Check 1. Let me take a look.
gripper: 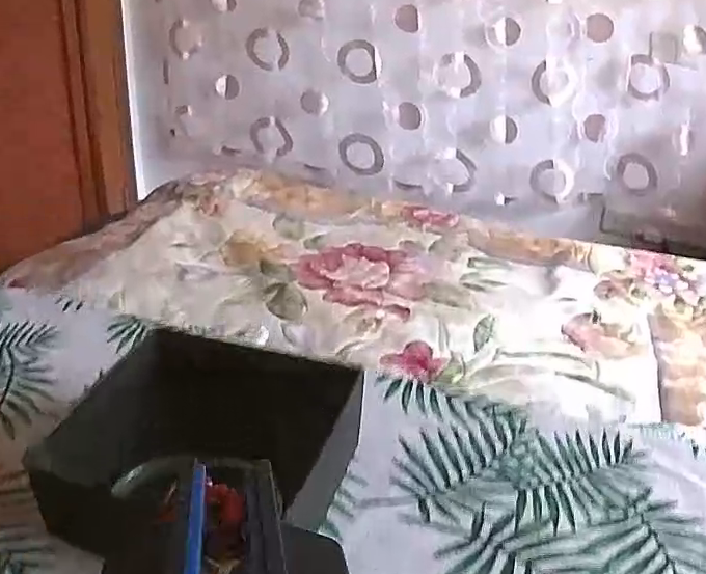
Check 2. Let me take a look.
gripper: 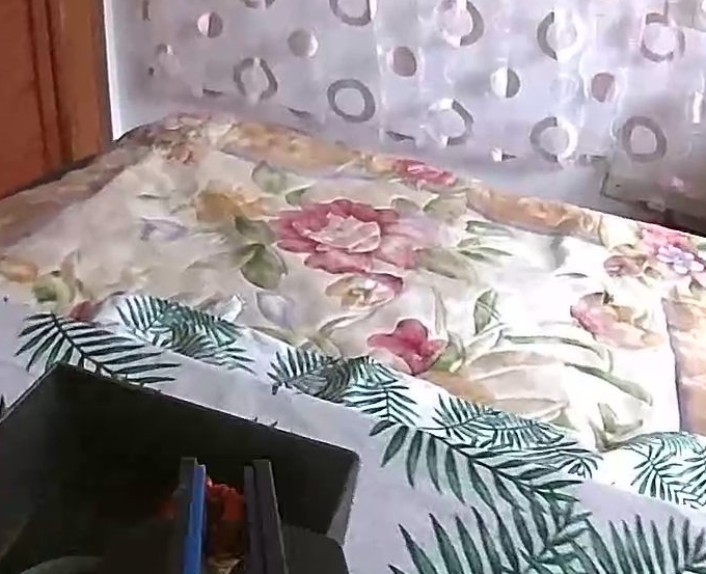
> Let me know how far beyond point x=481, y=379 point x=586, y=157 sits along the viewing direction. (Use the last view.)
Something like 1.100 metres.
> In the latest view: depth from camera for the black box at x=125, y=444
0.233 metres.
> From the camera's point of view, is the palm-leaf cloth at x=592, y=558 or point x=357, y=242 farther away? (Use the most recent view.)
Point x=357, y=242 is further away.
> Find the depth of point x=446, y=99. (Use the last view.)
Around 1.918 metres.
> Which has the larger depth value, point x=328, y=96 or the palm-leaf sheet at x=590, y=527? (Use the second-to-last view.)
It's point x=328, y=96.
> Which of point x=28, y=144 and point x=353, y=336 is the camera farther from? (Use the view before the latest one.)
It's point x=28, y=144.
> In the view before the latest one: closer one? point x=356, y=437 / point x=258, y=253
Point x=356, y=437 sits closer.
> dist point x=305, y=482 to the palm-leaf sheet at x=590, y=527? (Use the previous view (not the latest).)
About 0.163 metres, straight-line.
